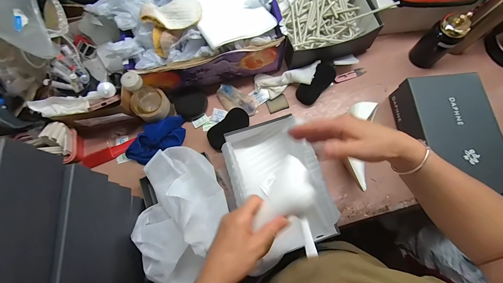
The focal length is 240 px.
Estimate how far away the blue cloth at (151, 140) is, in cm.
64.2
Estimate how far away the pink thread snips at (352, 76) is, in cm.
71.4
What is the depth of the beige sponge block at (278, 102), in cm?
69.2
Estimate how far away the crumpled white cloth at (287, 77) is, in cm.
68.5
